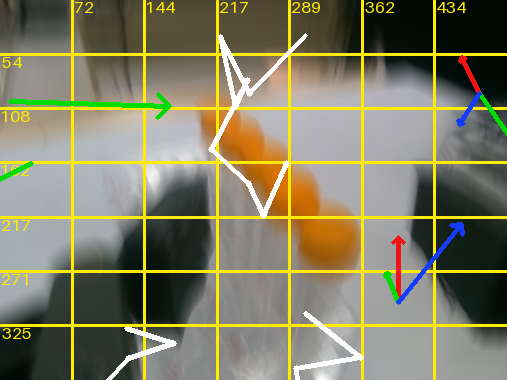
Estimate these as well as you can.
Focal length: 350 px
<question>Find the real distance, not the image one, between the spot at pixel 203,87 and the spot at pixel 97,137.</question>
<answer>194.6 centimeters</answer>
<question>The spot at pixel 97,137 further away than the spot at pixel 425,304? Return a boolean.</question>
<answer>True</answer>
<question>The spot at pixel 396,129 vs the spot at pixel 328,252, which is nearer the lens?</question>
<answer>The spot at pixel 328,252</answer>
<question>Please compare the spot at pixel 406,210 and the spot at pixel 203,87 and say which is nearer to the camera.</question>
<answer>The spot at pixel 406,210</answer>
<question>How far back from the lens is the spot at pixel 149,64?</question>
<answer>151.1 centimeters</answer>
